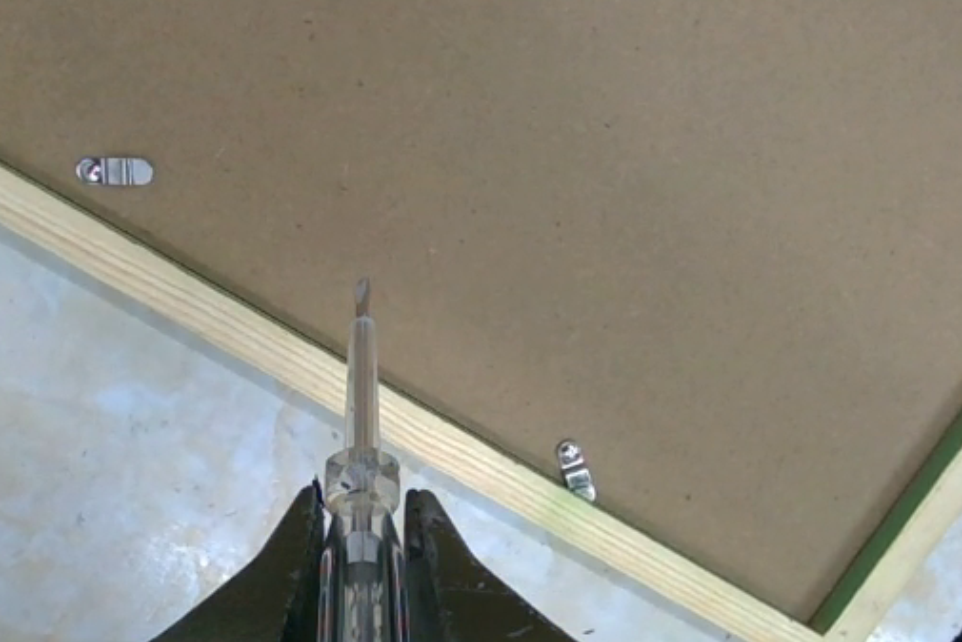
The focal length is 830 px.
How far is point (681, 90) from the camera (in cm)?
25.2
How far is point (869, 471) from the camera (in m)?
0.28
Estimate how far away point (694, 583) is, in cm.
28.1
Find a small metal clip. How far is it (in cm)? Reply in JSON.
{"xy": [572, 461], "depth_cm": 27.6}
